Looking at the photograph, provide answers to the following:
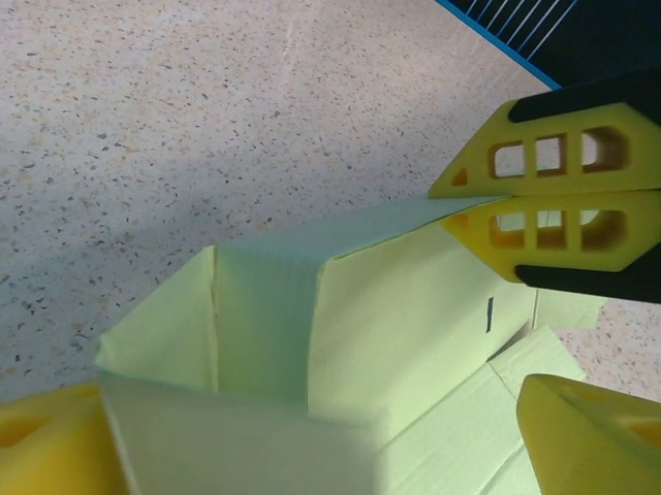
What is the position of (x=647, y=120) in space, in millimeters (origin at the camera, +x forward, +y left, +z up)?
(87, -69, 28)

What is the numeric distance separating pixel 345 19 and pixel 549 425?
413mm

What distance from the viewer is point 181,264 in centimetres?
18.3

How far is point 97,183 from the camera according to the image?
19.1 cm

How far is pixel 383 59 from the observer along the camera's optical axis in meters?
0.379

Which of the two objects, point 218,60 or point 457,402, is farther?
point 218,60

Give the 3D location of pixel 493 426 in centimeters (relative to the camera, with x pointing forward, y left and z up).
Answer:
(19.2, -7.8, -8.7)

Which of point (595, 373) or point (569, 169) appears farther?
point (595, 373)

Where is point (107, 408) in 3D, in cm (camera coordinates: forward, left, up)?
(7.4, 4.1, -3.0)

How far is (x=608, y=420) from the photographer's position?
68mm

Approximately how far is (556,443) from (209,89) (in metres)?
0.261

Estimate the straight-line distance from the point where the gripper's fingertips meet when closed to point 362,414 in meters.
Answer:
0.078

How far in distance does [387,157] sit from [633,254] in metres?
0.212

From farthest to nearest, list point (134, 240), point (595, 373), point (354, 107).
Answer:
point (354, 107)
point (595, 373)
point (134, 240)

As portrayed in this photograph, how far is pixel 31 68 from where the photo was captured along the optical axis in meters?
0.215

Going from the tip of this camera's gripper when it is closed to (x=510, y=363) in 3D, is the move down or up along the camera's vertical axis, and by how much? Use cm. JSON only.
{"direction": "down", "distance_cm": 2.9}

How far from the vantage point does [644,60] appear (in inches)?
19.38

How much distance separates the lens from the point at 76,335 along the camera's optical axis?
151mm

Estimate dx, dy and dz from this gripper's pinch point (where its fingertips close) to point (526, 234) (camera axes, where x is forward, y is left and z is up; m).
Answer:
(0.017, -0.052, 0.038)

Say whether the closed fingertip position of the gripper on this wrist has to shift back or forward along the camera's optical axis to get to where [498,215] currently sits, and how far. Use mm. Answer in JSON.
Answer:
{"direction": "forward", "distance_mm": 26}

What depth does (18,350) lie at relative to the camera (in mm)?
141

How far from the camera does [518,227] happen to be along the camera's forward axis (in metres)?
0.120

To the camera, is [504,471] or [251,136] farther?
[251,136]

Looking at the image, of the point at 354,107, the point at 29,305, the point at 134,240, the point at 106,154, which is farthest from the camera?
the point at 354,107

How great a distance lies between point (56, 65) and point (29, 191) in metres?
0.093

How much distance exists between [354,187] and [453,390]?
13.3cm

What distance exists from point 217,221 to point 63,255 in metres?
0.068
